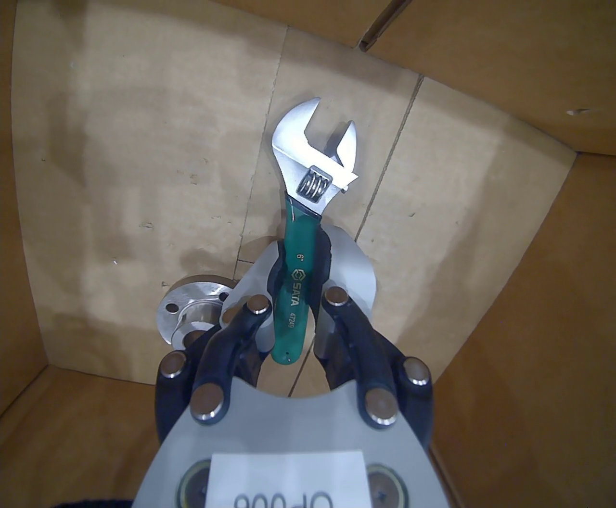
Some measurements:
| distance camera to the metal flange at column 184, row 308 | 128 mm |
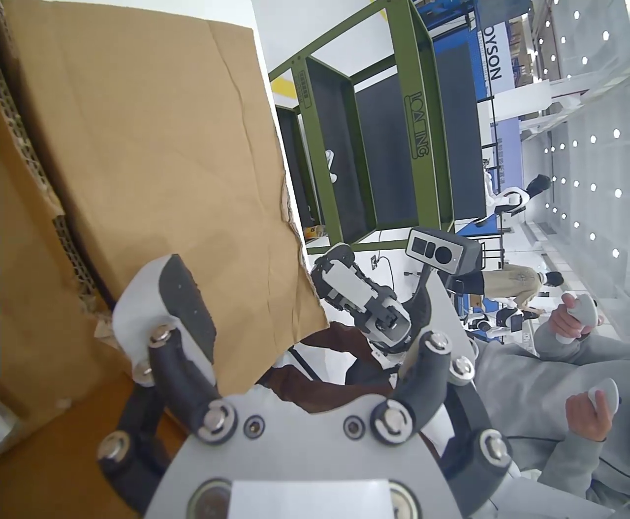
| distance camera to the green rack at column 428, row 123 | 588 mm |
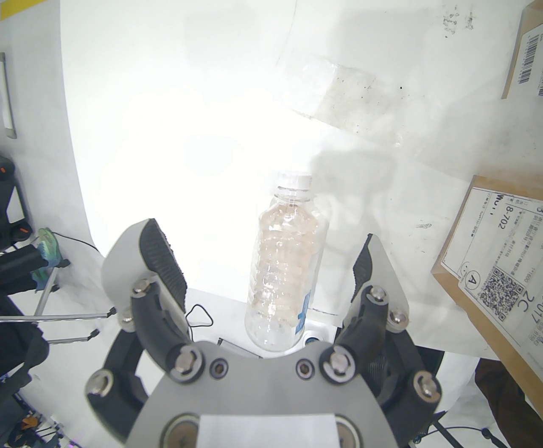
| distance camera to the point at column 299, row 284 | 187 mm |
